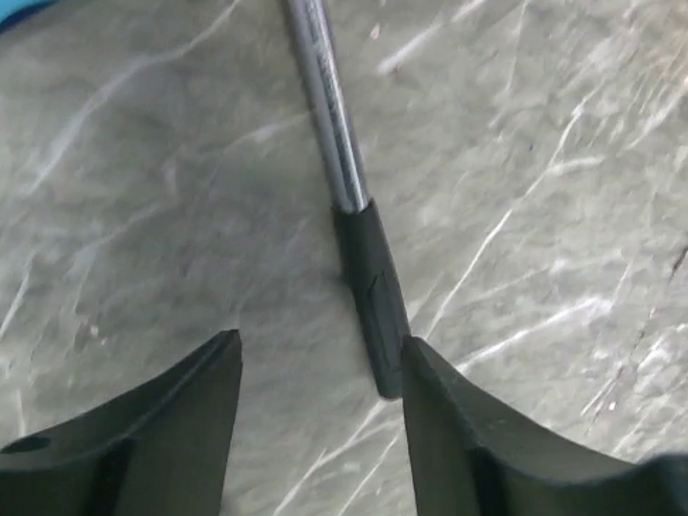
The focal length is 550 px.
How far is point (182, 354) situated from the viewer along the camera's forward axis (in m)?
0.18

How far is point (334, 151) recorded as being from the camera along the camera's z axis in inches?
6.54

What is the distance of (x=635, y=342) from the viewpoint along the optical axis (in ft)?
0.93

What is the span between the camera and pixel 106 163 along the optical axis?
0.482 ft

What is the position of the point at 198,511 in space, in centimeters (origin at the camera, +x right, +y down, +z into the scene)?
(-2.8, 4.8, 10.3)

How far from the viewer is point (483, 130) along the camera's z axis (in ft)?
0.64

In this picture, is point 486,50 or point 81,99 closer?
point 81,99

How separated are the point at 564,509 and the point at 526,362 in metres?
0.22

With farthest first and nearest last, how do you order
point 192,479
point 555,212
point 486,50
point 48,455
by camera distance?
point 555,212
point 486,50
point 192,479
point 48,455

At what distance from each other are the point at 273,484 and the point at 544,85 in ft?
0.59

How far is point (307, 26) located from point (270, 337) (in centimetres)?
9.8

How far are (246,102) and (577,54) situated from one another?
0.400 ft

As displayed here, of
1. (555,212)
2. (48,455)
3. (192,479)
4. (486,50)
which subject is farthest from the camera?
(555,212)

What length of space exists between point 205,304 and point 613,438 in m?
0.26

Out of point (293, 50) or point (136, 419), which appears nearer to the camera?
point (136, 419)

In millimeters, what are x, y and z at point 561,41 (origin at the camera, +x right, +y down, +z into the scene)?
(76, -75, 195)

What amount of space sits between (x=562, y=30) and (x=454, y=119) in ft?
0.17

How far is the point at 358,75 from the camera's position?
0.550 ft

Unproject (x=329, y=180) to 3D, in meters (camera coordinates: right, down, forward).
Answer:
(-0.004, -0.024, 0.173)

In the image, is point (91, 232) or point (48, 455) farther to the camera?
point (91, 232)

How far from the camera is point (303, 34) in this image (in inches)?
5.88

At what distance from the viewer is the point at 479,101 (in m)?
0.19

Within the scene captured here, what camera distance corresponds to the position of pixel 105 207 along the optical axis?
0.494 ft
